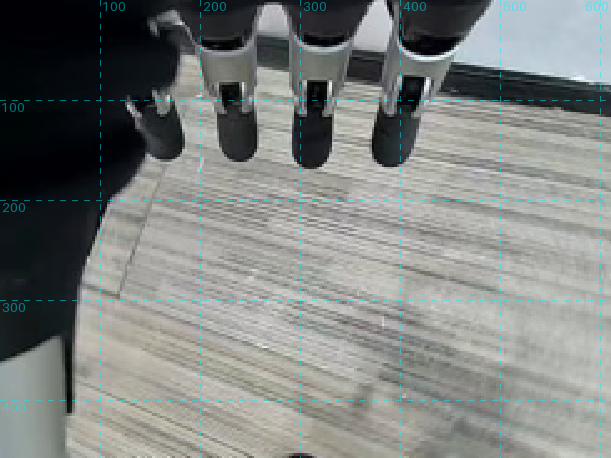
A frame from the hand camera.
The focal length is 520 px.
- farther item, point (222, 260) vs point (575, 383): point (222, 260)
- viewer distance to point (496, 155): 61 cm
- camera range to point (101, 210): 7 cm
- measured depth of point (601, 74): 62 cm
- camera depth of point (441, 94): 65 cm
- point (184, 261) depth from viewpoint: 70 cm
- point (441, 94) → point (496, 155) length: 10 cm
